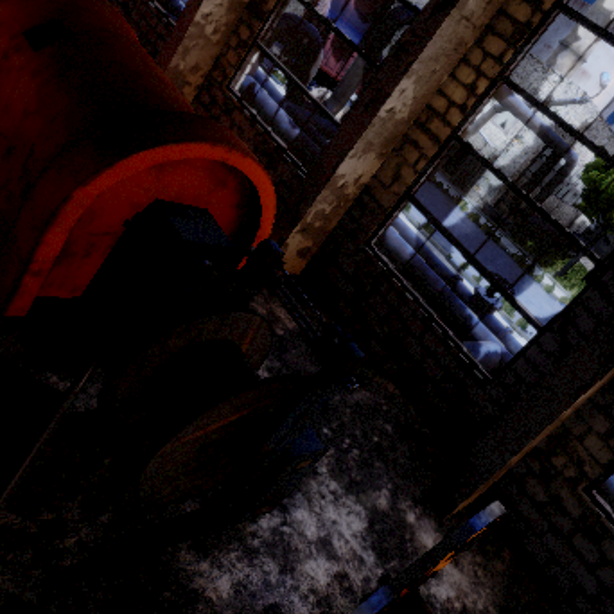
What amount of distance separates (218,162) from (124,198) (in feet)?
3.18

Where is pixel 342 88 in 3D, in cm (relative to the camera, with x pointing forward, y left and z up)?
(1784, -115, 687)

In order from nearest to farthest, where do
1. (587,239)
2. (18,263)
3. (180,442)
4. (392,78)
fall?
(180,442) < (18,263) < (392,78) < (587,239)

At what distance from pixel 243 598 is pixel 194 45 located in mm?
9371

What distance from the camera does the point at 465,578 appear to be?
6.50 metres

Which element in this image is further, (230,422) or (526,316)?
(526,316)

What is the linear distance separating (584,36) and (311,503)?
173 feet

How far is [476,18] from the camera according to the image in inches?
290

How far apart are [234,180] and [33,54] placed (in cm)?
235

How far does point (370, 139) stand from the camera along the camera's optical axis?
26.3 ft

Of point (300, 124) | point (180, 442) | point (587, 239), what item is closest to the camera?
point (180, 442)

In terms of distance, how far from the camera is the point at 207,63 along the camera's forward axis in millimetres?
11041

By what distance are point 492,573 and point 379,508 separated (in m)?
1.67

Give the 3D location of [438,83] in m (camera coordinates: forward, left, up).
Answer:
(7.92, -1.88, 3.17)

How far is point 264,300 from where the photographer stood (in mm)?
8601

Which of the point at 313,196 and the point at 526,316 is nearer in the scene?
the point at 526,316

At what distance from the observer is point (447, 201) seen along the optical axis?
88.4 feet

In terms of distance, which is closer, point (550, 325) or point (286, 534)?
point (286, 534)

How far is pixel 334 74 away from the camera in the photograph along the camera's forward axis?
2416 centimetres

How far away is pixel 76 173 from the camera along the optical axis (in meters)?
4.92

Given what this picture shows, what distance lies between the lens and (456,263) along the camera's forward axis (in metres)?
19.0

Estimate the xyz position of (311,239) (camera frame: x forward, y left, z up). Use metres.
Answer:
(9.05, -0.10, 1.07)

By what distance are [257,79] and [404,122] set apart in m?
9.41
